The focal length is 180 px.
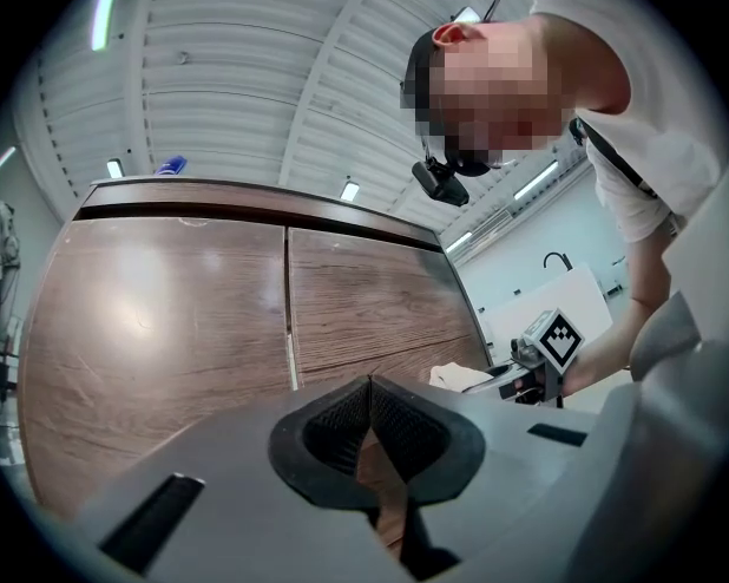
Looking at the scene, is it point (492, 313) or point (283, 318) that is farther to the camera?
point (492, 313)

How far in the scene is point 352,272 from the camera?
26.1 cm

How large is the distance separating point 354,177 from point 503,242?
422.2 cm

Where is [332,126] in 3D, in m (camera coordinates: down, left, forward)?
(-1.935, 0.392, 1.620)

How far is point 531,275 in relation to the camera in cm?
335.4

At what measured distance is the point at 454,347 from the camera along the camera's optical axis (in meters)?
0.299

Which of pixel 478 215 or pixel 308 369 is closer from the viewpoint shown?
pixel 308 369

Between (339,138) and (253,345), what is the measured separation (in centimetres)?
253.8

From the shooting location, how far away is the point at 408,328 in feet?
0.872

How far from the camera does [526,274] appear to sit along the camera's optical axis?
3.456 m

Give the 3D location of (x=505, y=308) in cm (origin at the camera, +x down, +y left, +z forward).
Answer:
(46.0, -370.8, 392.1)

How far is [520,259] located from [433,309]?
508.7 cm

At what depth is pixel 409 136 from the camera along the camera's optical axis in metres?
1.876

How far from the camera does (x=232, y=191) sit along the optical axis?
212 millimetres

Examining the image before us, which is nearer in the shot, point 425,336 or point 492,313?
point 425,336

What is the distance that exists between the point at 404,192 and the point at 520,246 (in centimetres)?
342.5

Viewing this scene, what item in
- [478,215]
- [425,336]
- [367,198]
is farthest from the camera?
[478,215]

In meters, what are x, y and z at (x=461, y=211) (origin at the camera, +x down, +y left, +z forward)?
(-1.803, -2.191, 3.493)

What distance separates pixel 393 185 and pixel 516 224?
136.92 inches

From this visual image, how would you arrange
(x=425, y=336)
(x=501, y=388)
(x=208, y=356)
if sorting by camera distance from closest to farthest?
(x=208, y=356) → (x=501, y=388) → (x=425, y=336)

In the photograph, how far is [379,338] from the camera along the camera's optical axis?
0.770 feet

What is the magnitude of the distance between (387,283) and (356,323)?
3.66 inches

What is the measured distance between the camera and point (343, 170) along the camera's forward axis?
7.271 feet
